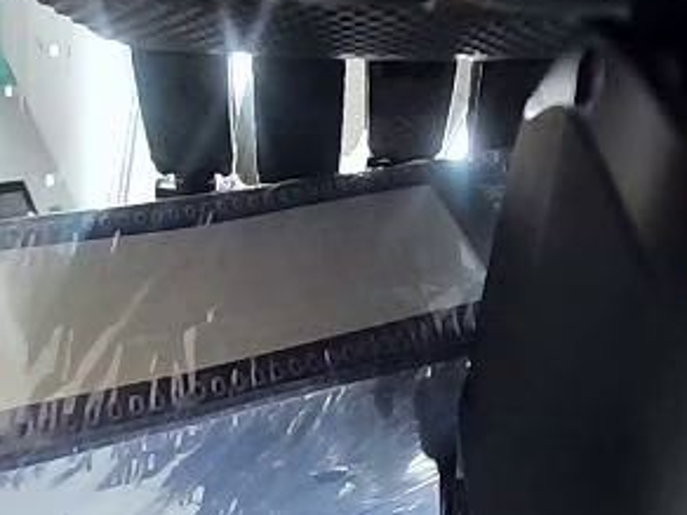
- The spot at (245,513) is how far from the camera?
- 0.082 m
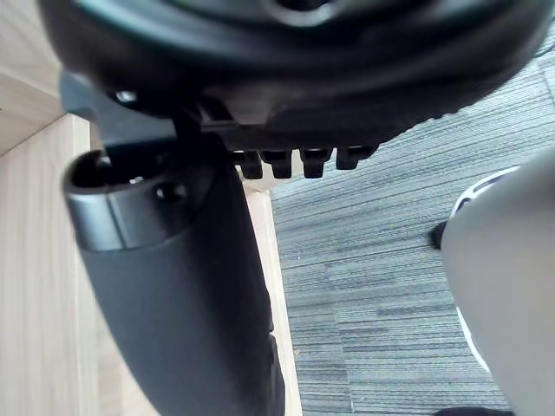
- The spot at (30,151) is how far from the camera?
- 0.288 m
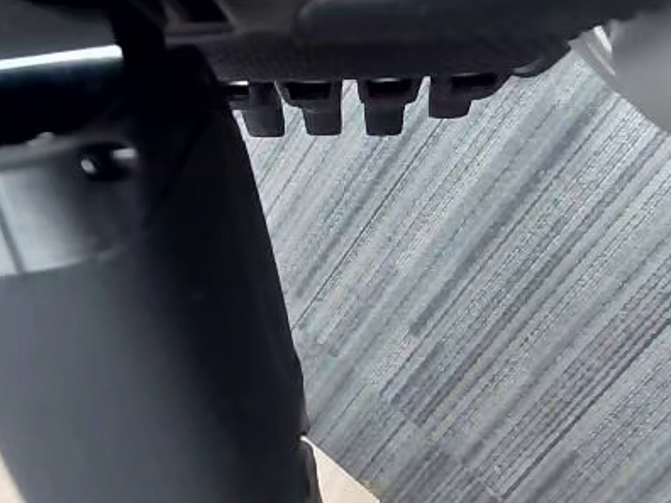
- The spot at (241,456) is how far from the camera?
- 0.065 m
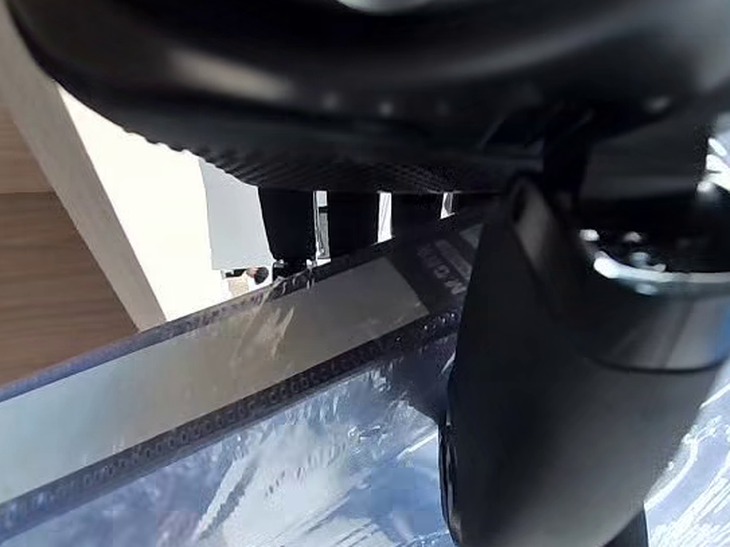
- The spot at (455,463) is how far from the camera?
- 0.067 m
